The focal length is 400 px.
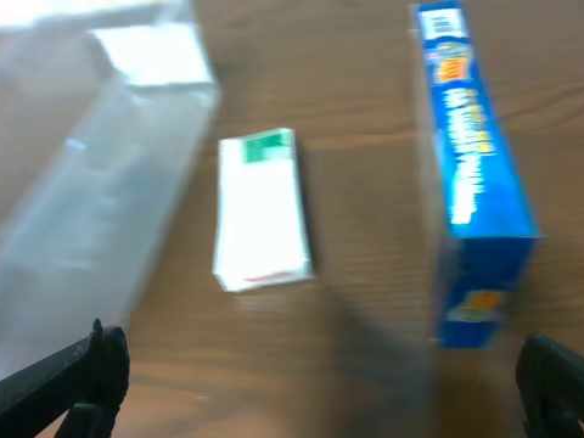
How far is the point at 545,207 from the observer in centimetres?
23.6

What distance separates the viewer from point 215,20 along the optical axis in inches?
19.53

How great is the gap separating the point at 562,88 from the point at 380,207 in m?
0.187

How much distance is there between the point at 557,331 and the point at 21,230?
1.239ft

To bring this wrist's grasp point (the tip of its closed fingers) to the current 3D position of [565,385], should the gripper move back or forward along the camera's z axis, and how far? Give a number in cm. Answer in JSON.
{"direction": "back", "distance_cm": 2.1}

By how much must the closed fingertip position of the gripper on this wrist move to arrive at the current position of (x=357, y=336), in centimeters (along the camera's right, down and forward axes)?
(2.9, 3.0, 11.9)

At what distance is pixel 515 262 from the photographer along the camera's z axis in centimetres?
12.8

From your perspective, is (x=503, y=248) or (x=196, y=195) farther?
(x=196, y=195)

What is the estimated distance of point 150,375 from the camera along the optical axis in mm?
227

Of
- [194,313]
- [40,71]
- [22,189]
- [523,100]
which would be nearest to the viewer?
[194,313]

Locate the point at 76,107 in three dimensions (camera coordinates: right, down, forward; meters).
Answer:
(-0.226, -0.117, 0.430)

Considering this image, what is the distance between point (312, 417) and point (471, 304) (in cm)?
9.7

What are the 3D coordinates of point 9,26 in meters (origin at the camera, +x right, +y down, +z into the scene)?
(-0.423, -0.290, 0.620)

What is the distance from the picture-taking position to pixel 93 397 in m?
0.085

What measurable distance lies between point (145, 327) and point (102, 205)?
4.94 inches

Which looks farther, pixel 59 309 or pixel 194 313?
pixel 59 309

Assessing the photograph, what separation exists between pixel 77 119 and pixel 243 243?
282 mm

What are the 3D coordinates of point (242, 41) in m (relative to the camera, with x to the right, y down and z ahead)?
(-0.055, -0.199, 0.447)

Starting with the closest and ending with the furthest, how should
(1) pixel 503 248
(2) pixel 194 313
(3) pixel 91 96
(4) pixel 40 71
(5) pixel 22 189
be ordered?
(1) pixel 503 248 → (2) pixel 194 313 → (5) pixel 22 189 → (3) pixel 91 96 → (4) pixel 40 71

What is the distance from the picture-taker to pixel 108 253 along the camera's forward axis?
0.291 m

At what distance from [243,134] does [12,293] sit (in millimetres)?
205

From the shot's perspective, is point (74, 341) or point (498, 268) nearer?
point (498, 268)

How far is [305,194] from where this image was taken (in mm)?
286

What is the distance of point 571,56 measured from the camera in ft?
1.045

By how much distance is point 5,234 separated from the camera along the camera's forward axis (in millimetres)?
327

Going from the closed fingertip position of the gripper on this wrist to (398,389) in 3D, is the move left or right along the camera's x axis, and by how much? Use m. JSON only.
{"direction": "right", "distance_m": 0.046}

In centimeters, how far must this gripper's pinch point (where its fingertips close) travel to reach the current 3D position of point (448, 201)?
7.1
